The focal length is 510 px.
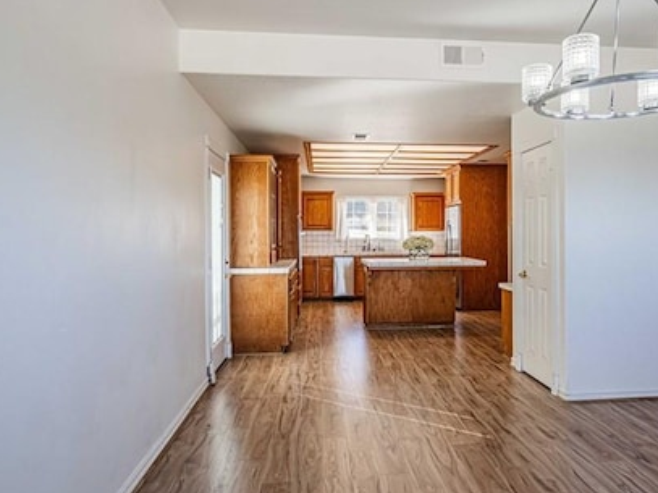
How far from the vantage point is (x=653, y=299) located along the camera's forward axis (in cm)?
369

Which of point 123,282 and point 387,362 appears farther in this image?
point 387,362

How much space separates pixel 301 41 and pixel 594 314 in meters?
2.98

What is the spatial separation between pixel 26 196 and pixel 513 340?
423cm

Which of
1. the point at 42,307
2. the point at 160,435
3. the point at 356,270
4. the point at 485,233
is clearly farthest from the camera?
the point at 356,270

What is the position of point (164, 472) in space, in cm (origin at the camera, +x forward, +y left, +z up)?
(283, 87, -121)

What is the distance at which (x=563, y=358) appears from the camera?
12.3ft

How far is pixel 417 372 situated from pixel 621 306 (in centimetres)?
186

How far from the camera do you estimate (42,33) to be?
1.84 m

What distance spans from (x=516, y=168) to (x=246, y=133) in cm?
301

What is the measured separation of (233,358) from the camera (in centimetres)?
544

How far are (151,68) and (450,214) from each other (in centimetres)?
698

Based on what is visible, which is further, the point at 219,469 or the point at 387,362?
the point at 387,362

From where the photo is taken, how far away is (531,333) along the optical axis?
173 inches

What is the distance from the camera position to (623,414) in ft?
11.2

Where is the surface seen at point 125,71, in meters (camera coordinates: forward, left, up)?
(2.59, 0.99, 0.86)

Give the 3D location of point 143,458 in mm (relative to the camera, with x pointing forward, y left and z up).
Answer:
(2813, 968, -1119)

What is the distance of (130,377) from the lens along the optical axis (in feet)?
8.67

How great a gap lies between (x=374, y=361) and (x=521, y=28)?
11.0ft

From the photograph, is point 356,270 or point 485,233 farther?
point 356,270

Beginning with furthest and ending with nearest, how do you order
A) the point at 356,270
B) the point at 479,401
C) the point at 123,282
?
the point at 356,270 → the point at 479,401 → the point at 123,282

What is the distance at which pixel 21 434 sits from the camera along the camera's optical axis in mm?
1706

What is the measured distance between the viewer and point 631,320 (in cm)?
371
